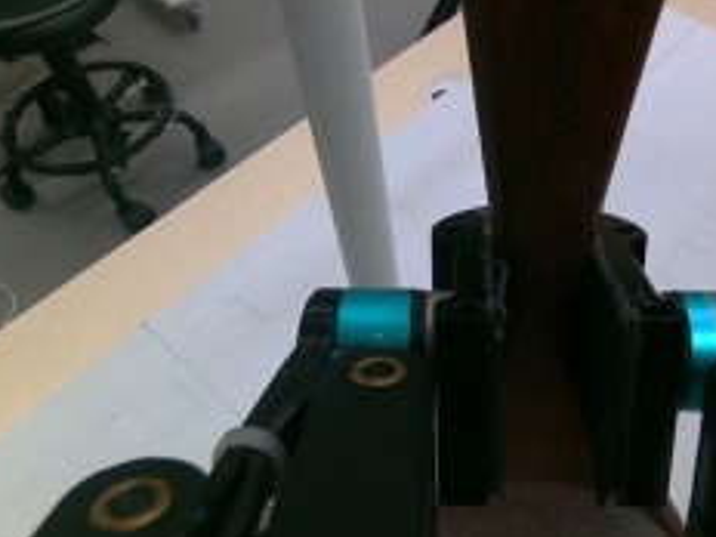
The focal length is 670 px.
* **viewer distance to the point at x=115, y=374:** 0.488 m
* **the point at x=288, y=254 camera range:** 0.532 m
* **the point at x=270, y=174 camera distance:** 0.598 m
